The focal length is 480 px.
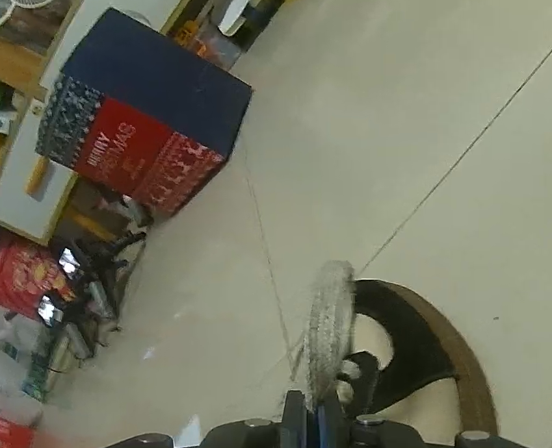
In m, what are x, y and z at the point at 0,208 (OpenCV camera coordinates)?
(-0.749, -0.061, 1.163)

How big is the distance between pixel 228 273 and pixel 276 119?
0.233m

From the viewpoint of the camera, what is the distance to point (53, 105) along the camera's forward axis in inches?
26.43

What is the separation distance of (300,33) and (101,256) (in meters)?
0.581

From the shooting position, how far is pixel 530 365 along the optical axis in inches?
7.12

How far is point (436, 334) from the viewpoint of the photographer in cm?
19.9

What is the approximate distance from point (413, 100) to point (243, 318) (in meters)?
0.243

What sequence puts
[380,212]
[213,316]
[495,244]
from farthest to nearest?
[213,316], [380,212], [495,244]

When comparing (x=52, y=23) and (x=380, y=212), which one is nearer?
(x=380, y=212)

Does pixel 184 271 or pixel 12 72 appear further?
pixel 12 72

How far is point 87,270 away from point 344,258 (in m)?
0.719

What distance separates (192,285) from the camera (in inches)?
24.15

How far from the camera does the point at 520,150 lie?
0.805 feet

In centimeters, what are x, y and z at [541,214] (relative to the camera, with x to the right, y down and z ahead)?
(13.1, -0.8, 21.3)

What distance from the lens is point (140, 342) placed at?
706 millimetres

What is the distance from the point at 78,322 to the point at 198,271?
1.836 ft

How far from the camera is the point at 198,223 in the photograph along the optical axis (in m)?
0.717

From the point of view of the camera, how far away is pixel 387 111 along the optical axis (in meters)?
0.396

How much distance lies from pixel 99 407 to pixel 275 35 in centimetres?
77.4

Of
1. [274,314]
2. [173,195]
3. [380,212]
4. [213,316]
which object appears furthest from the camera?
[173,195]

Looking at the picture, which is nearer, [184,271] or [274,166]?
[274,166]

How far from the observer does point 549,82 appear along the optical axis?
24.8 cm

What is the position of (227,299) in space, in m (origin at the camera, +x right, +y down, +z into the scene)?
(-0.051, 0.077, 0.493)
